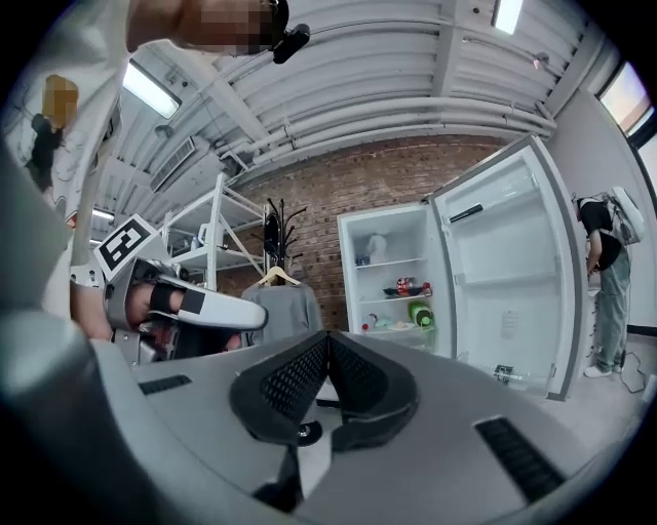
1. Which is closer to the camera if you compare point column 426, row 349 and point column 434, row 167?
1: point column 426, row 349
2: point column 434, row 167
1: point column 426, row 349
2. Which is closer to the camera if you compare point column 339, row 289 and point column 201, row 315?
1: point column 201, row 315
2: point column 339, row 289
1: point column 201, row 315
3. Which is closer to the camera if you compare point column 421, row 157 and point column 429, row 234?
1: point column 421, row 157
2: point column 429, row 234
2: point column 429, row 234
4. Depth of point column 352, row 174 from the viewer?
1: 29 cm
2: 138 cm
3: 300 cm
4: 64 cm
2: 138 cm
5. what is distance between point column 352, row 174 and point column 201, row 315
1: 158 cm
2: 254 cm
1: 158 cm
